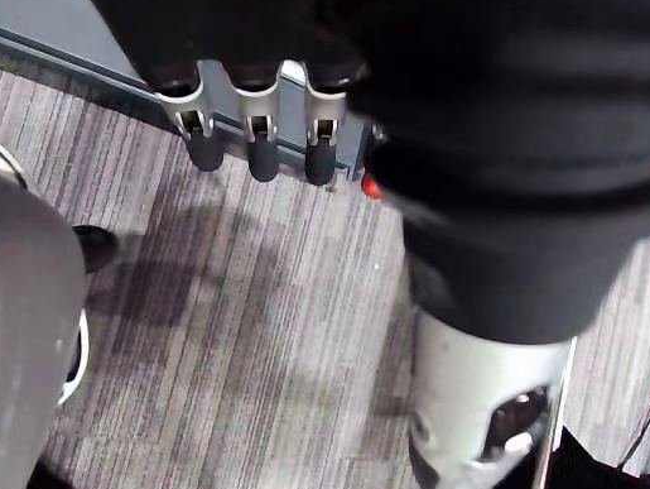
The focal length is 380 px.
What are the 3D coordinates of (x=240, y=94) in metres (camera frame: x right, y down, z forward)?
(-0.030, -0.054, 0.140)

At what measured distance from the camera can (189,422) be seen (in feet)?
1.834

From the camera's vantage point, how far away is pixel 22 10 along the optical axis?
1.250 feet

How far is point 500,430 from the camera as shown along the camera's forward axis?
0.090 metres

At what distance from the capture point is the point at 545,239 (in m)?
0.062

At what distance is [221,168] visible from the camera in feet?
1.883

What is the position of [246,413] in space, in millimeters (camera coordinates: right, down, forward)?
(-124, 270, 592)

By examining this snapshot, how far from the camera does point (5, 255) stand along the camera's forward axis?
0.102 metres

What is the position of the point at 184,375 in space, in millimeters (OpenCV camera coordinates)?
(-210, 197, 557)

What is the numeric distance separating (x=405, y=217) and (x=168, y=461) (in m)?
0.627

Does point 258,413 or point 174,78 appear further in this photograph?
point 258,413

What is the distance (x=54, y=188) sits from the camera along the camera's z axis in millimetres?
493

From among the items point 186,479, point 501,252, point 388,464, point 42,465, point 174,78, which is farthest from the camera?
point 388,464

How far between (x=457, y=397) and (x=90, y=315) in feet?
1.821

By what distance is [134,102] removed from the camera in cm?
52.8

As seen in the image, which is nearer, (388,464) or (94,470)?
(94,470)

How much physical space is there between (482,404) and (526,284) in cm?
3.4

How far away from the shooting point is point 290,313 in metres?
0.615

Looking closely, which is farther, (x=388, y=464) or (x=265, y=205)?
(x=388, y=464)

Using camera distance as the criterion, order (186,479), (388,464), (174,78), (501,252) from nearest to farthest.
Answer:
(501,252)
(174,78)
(186,479)
(388,464)

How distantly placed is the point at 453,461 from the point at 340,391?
589 millimetres

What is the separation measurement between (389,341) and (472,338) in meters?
0.629
